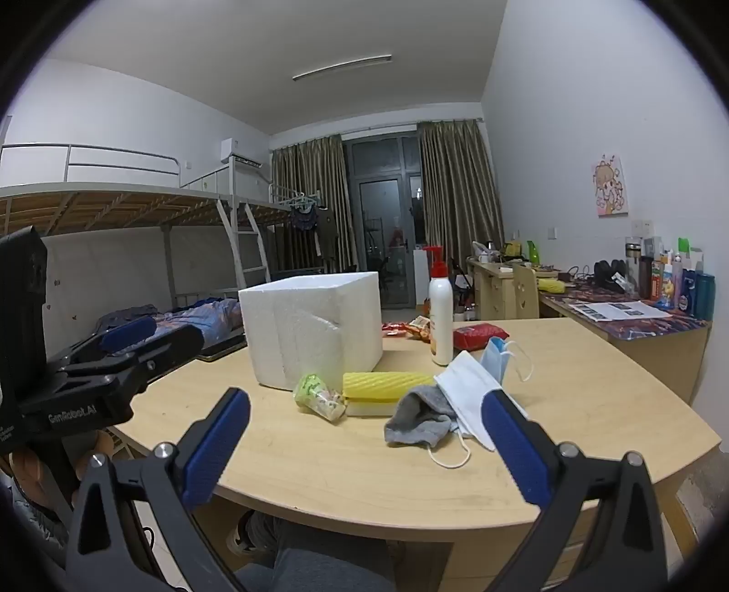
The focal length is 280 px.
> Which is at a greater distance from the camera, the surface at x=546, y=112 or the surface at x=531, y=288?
The surface at x=546, y=112.
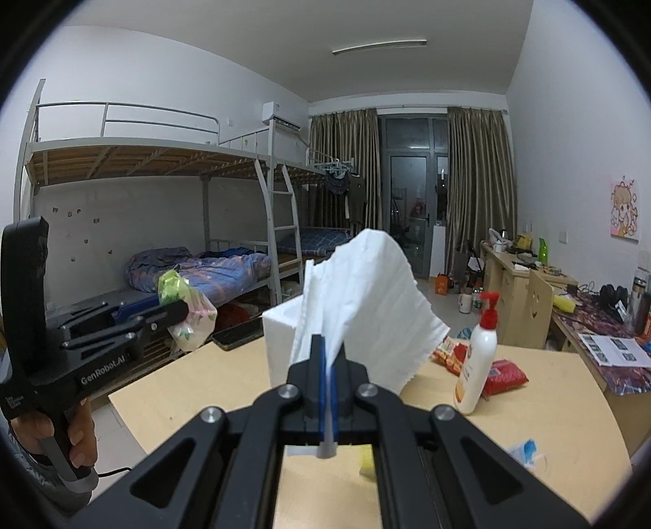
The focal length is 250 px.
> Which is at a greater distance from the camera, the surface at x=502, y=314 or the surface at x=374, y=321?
The surface at x=502, y=314.
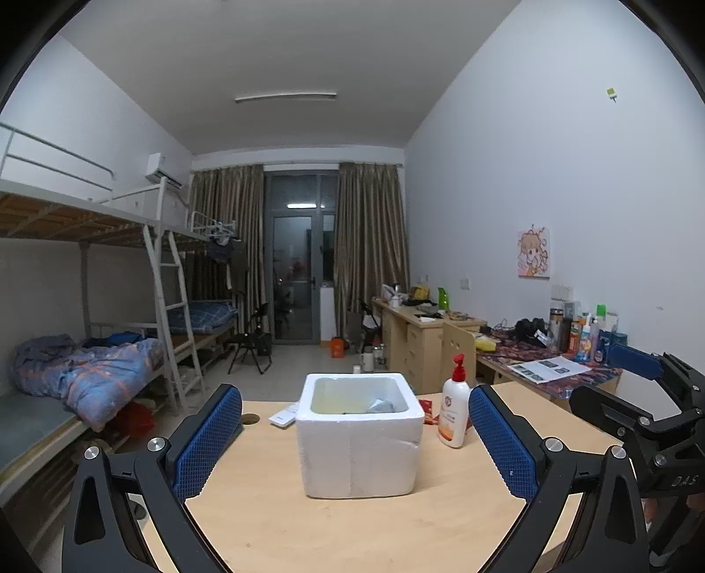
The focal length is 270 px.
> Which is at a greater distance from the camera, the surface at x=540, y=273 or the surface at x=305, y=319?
The surface at x=305, y=319.
